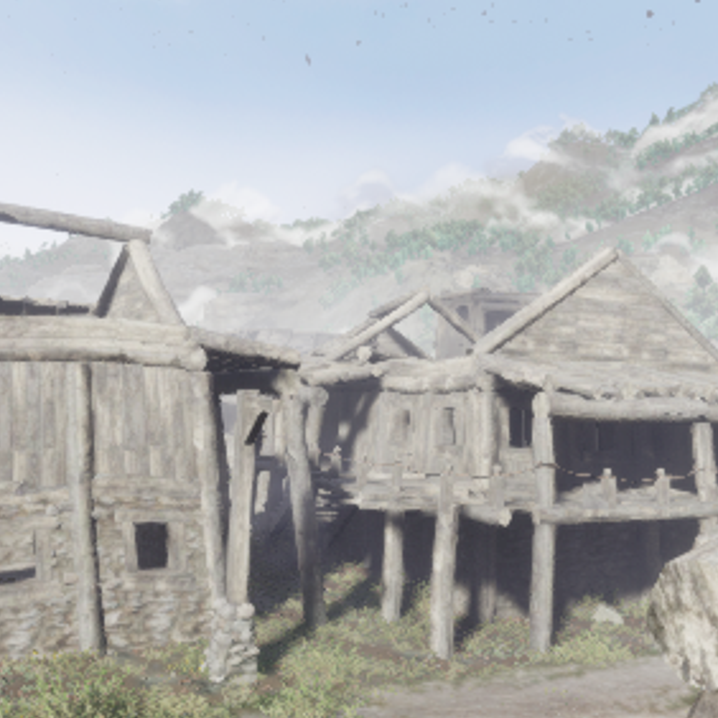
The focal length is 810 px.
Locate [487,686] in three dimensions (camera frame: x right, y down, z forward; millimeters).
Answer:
(2102, 5493, 13979)

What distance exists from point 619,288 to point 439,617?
10.5 m

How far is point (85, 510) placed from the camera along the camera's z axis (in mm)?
14270

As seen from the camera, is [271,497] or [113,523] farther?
[271,497]

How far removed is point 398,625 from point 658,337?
10.6 meters

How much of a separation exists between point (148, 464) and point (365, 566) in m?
9.71

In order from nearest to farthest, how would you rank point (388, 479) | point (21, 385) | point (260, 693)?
point (260, 693) → point (21, 385) → point (388, 479)

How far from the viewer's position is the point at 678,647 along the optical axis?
3045 mm

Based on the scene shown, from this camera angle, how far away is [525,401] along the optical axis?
781 inches

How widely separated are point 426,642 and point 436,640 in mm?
896

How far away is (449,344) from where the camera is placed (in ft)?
147

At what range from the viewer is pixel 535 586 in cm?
1682

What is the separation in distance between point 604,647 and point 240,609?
298 inches

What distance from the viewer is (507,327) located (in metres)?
20.1

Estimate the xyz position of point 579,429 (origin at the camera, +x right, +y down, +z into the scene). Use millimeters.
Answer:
(5345, 1738, 20546)

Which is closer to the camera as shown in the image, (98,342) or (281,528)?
(98,342)

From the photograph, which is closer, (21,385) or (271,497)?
(21,385)

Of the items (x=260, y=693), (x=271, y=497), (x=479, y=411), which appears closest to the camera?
(x=260, y=693)

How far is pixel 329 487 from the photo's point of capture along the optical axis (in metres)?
20.5

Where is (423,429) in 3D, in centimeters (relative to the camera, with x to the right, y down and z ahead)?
(161, 184, 2138)

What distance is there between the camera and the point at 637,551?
68.5 ft

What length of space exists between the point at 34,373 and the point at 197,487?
371 cm

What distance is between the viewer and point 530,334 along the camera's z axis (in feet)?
67.3
